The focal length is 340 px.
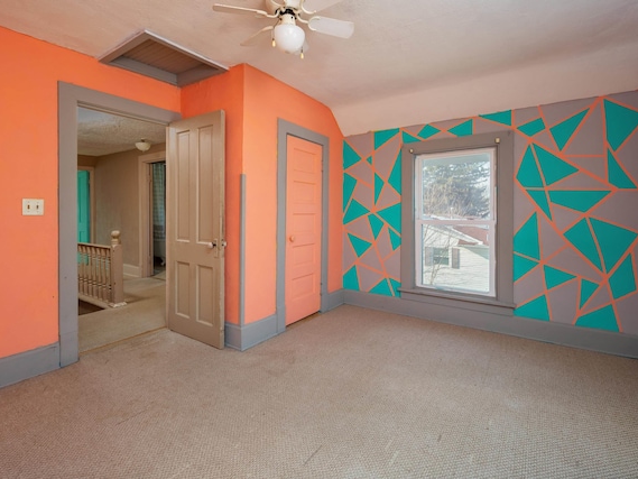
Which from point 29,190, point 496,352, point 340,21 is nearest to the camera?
point 340,21

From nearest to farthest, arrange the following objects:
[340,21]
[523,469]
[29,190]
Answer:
[523,469], [340,21], [29,190]

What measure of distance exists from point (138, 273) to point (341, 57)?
5.64 meters

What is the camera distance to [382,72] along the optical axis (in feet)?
10.1

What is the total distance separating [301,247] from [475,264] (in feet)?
6.26

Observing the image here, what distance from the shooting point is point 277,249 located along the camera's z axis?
10.9ft

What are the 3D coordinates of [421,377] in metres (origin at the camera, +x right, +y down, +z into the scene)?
(0.75, 1.01, 2.45)

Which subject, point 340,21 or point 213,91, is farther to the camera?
point 213,91

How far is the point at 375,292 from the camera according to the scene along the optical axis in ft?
13.8

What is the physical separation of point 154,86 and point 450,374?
3.54 m

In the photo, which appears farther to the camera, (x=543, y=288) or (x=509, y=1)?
(x=543, y=288)

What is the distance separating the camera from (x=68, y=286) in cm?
263

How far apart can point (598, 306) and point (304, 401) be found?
108 inches

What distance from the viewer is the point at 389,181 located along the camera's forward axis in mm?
4043

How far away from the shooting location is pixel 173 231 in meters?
3.34

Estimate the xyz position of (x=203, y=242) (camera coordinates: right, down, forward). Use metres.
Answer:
(-1.05, 0.03, 3.06)

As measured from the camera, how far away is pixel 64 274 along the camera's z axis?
8.52 ft

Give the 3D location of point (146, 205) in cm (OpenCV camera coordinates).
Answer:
(-326, -63, 638)

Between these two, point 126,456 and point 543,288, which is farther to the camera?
point 543,288

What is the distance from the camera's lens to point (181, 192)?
3251 millimetres

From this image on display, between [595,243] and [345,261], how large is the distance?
258cm

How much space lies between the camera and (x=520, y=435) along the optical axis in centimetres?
180

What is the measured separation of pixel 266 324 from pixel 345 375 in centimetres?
101
